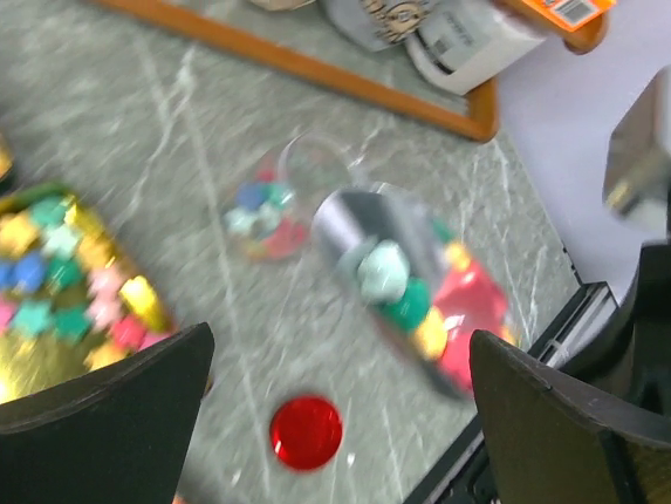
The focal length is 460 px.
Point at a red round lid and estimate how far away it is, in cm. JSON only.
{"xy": [307, 424], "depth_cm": 39.6}
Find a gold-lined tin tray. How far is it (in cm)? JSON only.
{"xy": [70, 307], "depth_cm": 30.4}
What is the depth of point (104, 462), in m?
0.088
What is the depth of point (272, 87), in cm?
42.6
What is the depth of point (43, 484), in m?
0.072
